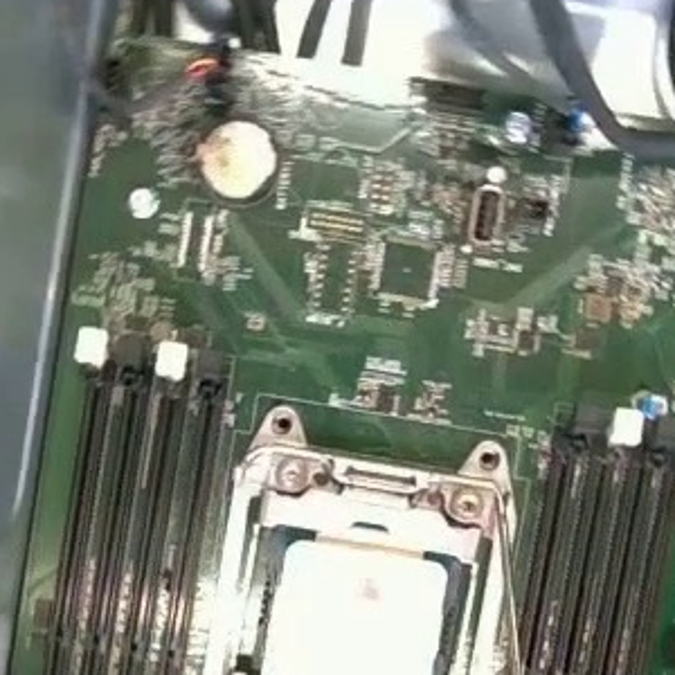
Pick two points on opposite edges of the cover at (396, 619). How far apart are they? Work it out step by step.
Actual size ≈ 8.1 cm
Opposite edges: (215, 592), (515, 637)
Size in the image = √((515 − 215)² + (637 − 592)²) = 303 px
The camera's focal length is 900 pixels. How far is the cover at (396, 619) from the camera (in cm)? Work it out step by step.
Depth = focal length × actual size / size in the image = 900 × 8.1 / 303 = 24.1 cm
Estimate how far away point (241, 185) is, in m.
0.231
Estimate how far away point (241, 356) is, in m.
0.239
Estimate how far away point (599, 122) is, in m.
0.212
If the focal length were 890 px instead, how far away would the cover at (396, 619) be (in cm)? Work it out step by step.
Depth = focal length × actual size / size in the image = 890 × 8.1 / 303 = 23.8 cm
